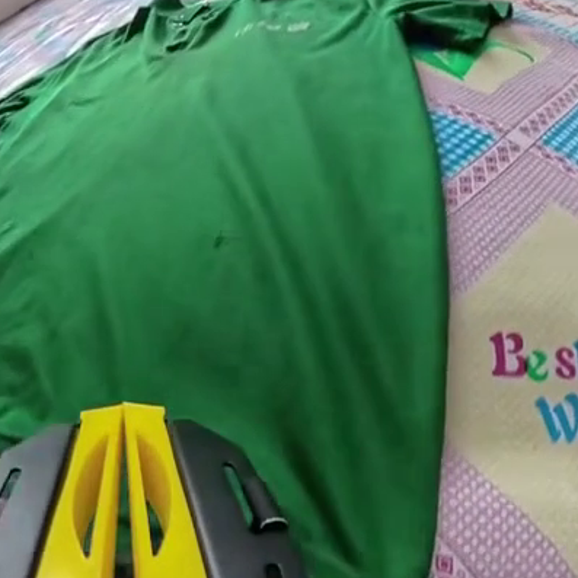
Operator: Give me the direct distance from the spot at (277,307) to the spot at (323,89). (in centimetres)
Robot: 22.9 centimetres
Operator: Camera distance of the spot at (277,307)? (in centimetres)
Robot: 24.4 centimetres
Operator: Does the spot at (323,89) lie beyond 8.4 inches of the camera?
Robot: yes
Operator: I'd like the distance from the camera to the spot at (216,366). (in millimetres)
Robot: 229 millimetres
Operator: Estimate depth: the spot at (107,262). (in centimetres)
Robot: 28.6 centimetres
